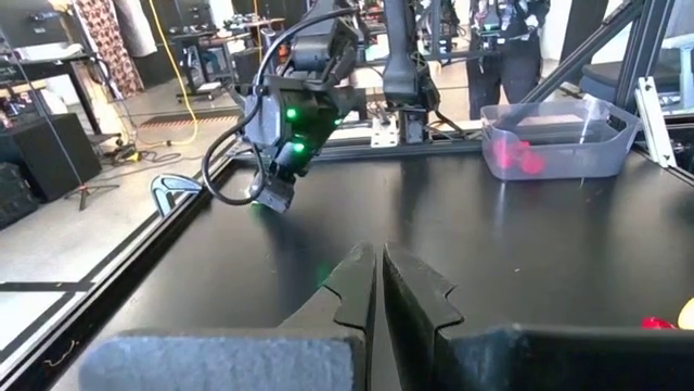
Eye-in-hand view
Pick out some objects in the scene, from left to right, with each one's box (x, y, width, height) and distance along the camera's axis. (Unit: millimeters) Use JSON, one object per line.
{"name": "black speaker box", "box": [0, 114, 101, 88], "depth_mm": 2716}
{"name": "patterned curtain", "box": [75, 0, 69, 98], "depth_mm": 3898}
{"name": "black desk", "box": [98, 153, 596, 187], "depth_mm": 371}
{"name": "black desk", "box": [168, 31, 76, 69], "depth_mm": 4450}
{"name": "clear plastic bin", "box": [481, 100, 161, 80], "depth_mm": 599}
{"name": "red object", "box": [492, 139, 22, 30], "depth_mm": 513}
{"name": "red object", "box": [520, 152, 25, 22], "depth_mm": 510}

